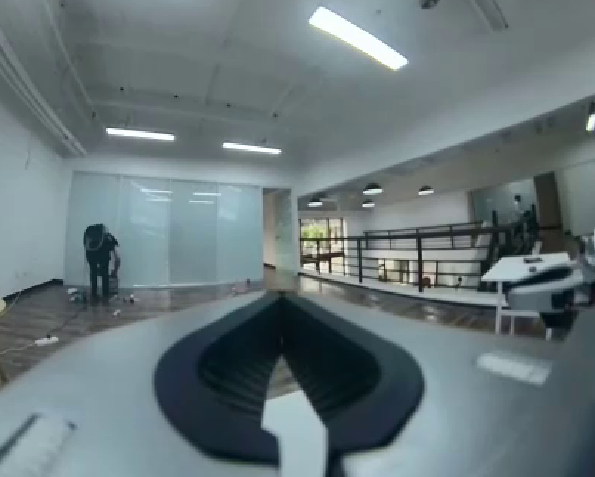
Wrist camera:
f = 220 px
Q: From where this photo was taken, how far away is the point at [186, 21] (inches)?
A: ~61 in
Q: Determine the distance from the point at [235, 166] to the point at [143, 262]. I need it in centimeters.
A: ~269 cm
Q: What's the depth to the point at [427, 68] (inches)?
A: ~90 in
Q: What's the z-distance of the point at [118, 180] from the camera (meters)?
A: ~3.29 m
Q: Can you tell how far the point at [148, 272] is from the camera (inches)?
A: ~143 in
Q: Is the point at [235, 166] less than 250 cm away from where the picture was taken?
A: Nope
